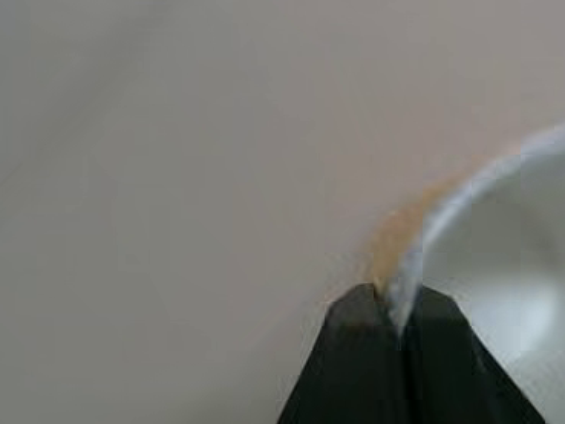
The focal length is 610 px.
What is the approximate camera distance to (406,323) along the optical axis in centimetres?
7.7

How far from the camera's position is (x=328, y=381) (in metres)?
0.069

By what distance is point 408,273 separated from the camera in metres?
0.090

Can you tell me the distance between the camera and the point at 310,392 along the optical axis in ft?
0.227

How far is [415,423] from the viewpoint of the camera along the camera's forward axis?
0.067 m

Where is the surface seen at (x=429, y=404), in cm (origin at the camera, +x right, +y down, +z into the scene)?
(1.6, 2.1, 6.6)

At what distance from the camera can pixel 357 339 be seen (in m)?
0.074

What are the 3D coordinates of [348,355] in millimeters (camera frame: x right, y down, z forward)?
(8, 17, 72)

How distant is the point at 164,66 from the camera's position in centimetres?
16.1

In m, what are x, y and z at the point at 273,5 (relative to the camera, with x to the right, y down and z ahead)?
(-0.002, -0.054, 0.160)

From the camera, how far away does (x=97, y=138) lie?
164 millimetres

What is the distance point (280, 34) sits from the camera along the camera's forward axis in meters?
0.162
